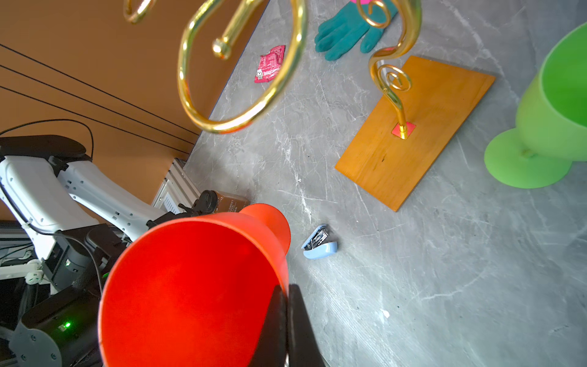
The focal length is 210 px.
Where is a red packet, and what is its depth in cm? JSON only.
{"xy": [270, 64], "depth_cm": 52.5}
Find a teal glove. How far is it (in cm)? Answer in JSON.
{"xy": [343, 29], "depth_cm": 42.3}
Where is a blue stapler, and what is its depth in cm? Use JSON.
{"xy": [319, 249], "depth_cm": 34.8}
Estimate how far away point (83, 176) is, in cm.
38.5
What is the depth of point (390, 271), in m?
0.308
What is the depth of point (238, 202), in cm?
45.3
